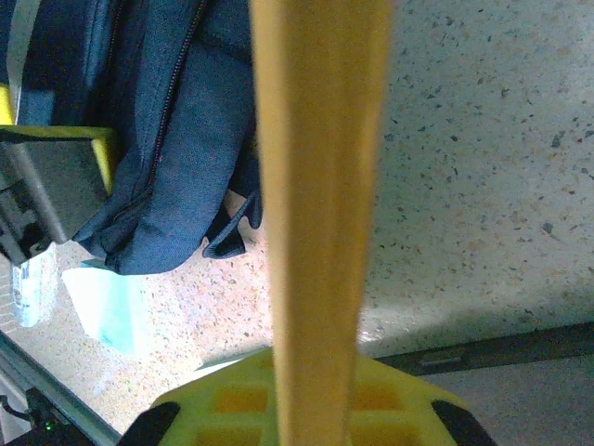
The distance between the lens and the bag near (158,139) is 179 millimetres.
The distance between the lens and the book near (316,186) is 43 millimetres.
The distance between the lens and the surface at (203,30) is 161 millimetres.
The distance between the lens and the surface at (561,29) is 122 millimetres.
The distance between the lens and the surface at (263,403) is 71 millimetres.
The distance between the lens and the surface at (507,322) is 148 millimetres.
